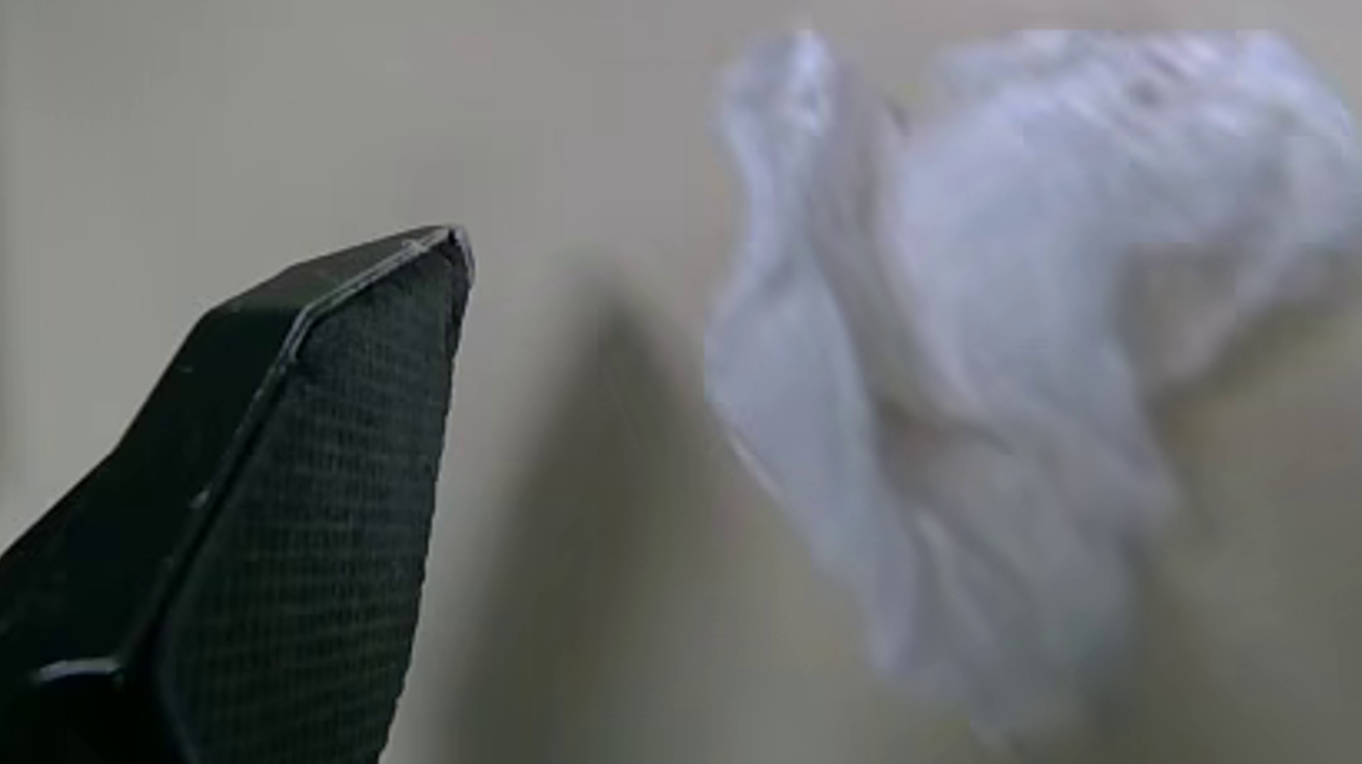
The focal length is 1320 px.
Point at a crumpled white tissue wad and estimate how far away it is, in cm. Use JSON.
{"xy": [1028, 327], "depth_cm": 10.2}
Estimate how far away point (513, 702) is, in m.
0.101
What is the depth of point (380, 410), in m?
0.081
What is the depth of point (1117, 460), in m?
0.105
